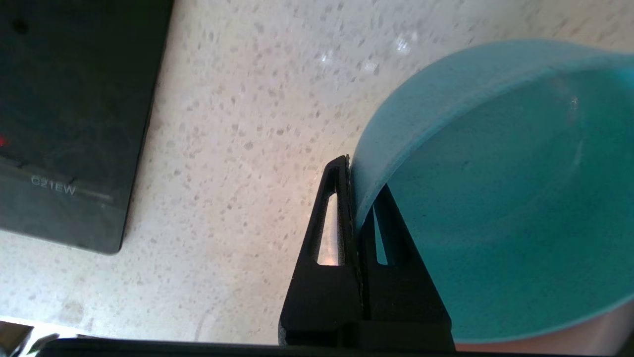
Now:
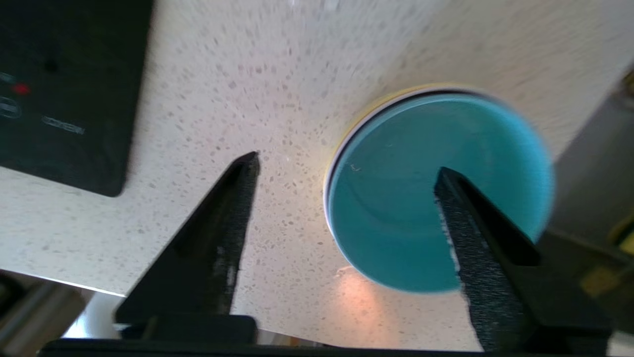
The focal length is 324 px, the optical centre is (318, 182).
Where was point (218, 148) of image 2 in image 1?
[229, 207]
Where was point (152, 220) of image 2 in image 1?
[153, 273]
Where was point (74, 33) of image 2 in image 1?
[64, 89]
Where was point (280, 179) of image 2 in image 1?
[295, 237]
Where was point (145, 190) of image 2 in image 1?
[145, 245]
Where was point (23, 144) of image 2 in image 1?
[3, 202]
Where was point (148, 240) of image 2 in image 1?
[148, 291]
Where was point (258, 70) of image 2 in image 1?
[280, 132]
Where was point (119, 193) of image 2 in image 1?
[116, 250]
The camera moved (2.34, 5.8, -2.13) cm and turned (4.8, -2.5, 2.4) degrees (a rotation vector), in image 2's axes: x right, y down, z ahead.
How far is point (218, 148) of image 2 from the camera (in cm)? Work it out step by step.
In image 1: (229, 207)
Lens distortion: small
With the camera's turn undone = (229, 207) rotated by (-4.8, 2.5, -2.4) degrees = (245, 238)
Disparity in y = 238 − 148 = 90 px
Pixels from centre = 238 − 182 = 56 px
Depth = (focal length × move down − pixels from centre × move ahead) ÷ disparity = (324 × 5.8 − 56 × (-2.13)) ÷ 90 = (1879.2 − (-119.28)) ÷ 90 = 1998.48 ÷ 90 = 22.2 cm
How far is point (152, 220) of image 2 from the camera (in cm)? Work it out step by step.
In image 1: (153, 273)
Lens distortion: small
With the camera's turn undone = (153, 273) rotated by (-4.8, 2.5, -2.4) degrees = (171, 307)
Disparity in y = 307 − 220 = 87 px
Pixels from centre = 307 − 182 = 125 px
Depth = (focal length × move down − pixels from centre × move ahead) ÷ disparity = (324 × 5.8 − 125 × (-2.13)) ÷ 87 = (1879.2 − (-266.25)) ÷ 87 = 2145.45 ÷ 87 = 24.7 cm
